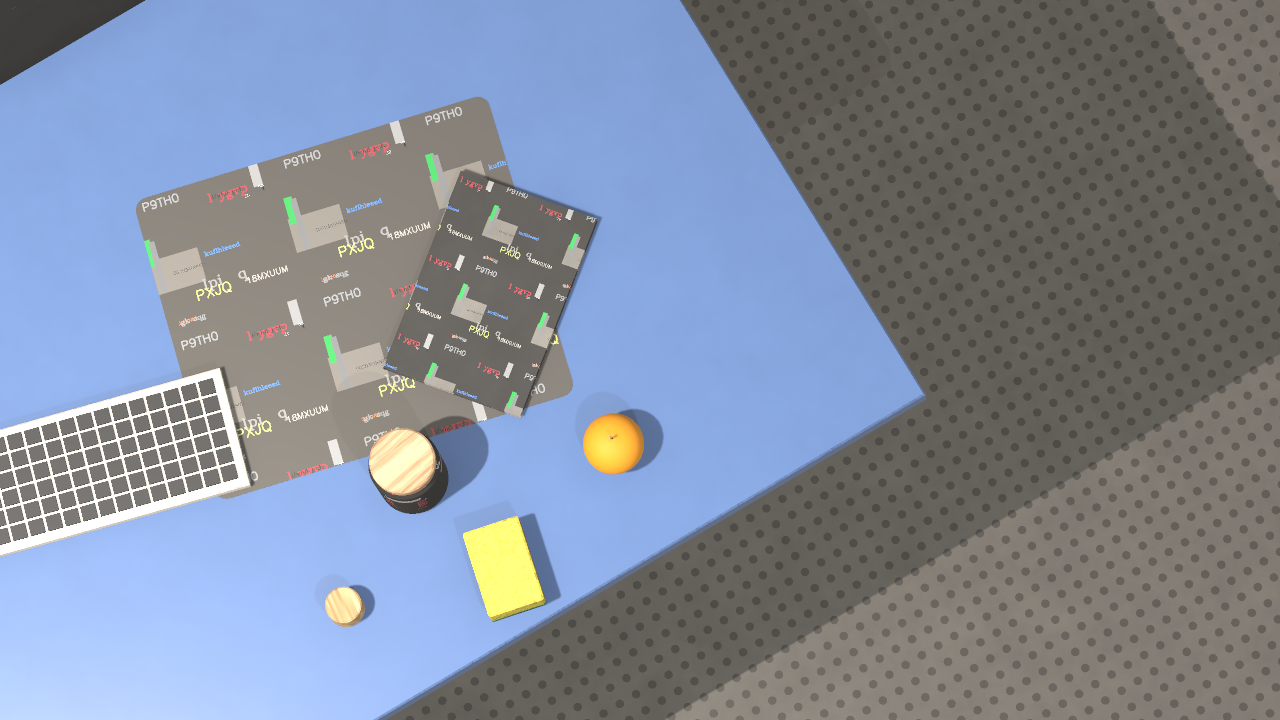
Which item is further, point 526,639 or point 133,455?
point 526,639

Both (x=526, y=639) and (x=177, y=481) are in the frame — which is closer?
(x=177, y=481)

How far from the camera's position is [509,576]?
489.0 cm

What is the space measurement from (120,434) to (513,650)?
2.949 ft

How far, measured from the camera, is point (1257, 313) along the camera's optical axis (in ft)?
18.880

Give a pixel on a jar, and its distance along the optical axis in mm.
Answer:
(408, 471), 4844 mm

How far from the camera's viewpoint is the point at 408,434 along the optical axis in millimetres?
4852

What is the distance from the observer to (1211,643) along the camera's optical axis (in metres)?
5.675

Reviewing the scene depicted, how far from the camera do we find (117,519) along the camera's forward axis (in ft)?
16.246

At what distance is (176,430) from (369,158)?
13.99 inches

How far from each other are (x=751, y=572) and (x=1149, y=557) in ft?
1.572

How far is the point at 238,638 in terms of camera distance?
493.2 cm

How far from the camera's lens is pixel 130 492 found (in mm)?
4957

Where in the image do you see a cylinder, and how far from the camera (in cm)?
(344, 606), 490.0 cm

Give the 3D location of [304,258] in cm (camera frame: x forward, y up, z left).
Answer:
(501.1, 10.7, 35.5)

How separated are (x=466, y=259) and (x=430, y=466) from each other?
0.261 m

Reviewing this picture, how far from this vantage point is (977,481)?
18.814 ft

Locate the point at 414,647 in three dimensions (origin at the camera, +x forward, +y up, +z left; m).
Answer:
(4.917, -0.298, 0.234)
